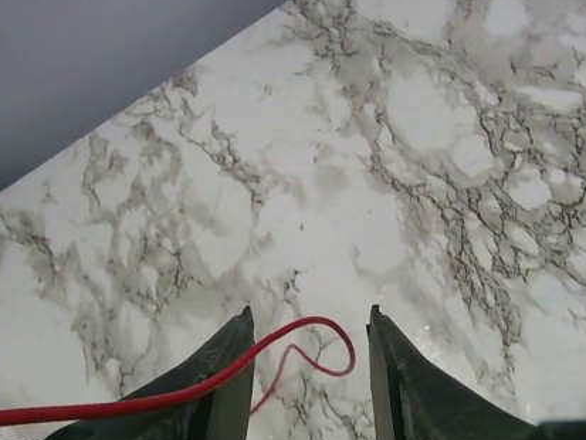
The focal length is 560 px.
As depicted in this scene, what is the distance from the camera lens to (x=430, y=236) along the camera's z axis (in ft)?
1.06

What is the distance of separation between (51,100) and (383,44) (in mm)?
294

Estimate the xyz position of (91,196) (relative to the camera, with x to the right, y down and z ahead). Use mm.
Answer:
(-159, -18, 453)

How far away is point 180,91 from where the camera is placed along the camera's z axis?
0.49 m

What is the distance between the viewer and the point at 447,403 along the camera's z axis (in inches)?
3.32

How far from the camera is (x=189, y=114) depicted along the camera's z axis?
465 mm

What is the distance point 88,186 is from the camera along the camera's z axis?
0.46 metres

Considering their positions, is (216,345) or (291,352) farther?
(291,352)

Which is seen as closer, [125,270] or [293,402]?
[293,402]

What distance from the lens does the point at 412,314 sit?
11.82 inches

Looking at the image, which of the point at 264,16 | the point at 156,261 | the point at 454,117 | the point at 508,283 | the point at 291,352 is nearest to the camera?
the point at 508,283

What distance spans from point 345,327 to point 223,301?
84 mm

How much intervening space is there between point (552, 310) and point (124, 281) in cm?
27.6

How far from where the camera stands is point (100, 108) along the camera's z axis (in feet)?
1.74

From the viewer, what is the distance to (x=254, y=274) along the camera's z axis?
1.161ft

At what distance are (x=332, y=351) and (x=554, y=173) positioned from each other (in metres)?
0.16

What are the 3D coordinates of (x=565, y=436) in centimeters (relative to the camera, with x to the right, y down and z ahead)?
(1.7, 1.3, 3.2)

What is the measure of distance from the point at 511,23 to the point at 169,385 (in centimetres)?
38.2

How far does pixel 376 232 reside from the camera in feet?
1.11

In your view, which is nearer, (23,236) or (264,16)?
(23,236)

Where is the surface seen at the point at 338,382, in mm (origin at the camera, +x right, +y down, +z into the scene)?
(24, 88, 295)

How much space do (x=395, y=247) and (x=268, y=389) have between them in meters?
0.11

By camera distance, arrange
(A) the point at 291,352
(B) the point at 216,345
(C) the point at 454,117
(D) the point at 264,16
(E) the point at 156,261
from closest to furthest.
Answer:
(B) the point at 216,345 < (A) the point at 291,352 < (C) the point at 454,117 < (E) the point at 156,261 < (D) the point at 264,16
